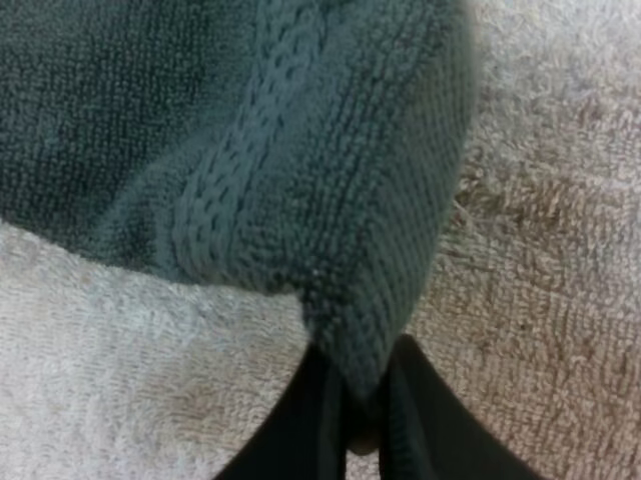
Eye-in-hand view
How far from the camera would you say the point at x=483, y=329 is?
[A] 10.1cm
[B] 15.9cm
[B]
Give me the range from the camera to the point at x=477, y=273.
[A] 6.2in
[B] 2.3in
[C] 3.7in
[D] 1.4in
[A]
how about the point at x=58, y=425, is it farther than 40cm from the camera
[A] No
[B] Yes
[A]
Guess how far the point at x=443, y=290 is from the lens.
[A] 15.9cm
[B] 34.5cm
[A]
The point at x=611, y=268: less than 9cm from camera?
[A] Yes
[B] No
[B]
